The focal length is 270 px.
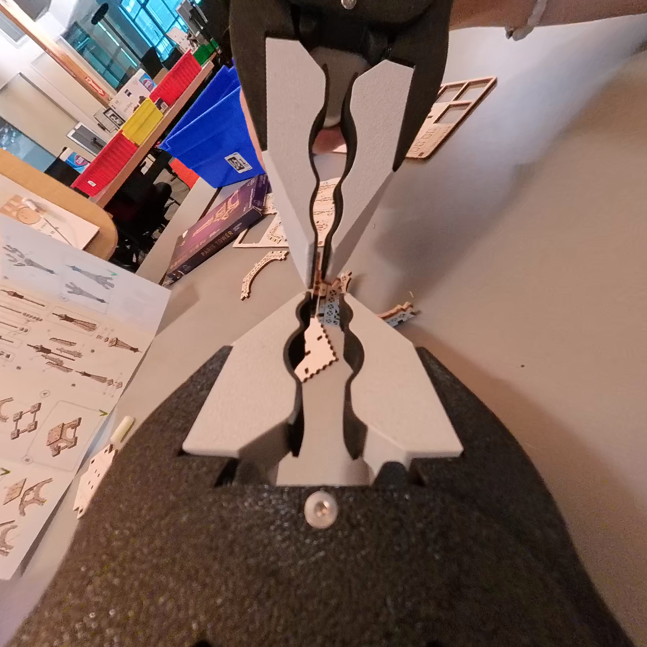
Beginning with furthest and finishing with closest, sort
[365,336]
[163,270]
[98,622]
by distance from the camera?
[163,270] > [365,336] > [98,622]

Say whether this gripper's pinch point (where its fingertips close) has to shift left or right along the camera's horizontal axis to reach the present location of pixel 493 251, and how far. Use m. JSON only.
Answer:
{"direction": "right", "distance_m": 0.100}

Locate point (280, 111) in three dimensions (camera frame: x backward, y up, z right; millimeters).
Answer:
(-115, 90, -18)

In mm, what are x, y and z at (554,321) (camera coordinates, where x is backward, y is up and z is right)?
(-127, 1, 108)

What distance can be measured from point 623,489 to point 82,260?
1.417 ft

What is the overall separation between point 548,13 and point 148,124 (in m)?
2.070

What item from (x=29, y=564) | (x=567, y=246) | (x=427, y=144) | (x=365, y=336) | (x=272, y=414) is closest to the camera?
(x=272, y=414)

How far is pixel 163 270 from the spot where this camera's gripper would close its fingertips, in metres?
0.428

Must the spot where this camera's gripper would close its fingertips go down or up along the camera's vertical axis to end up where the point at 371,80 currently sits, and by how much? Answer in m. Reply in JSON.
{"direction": "up", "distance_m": 0.089}

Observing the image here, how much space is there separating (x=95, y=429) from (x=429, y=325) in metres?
0.376

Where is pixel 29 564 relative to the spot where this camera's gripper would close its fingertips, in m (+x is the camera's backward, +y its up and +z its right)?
(-0.115, -0.252, -0.290)

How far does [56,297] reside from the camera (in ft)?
1.048

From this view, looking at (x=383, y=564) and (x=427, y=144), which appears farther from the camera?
(x=427, y=144)

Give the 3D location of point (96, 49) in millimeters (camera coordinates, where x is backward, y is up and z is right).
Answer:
(-4731, 4772, -3961)

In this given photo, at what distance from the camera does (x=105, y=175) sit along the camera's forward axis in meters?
1.487

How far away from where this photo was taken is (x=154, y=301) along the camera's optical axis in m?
0.326

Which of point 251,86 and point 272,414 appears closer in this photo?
point 272,414

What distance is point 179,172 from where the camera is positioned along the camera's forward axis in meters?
2.700

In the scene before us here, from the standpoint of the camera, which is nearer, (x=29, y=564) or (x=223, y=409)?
(x=223, y=409)

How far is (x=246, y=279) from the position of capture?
29.4 centimetres

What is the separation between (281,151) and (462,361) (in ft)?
0.434

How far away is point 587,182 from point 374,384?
173 mm

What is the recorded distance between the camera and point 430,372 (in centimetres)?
8.6

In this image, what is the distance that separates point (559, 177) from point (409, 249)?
0.296 feet

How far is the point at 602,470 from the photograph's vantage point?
9.7cm

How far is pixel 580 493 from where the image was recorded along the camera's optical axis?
0.098m

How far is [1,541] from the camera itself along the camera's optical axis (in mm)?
265
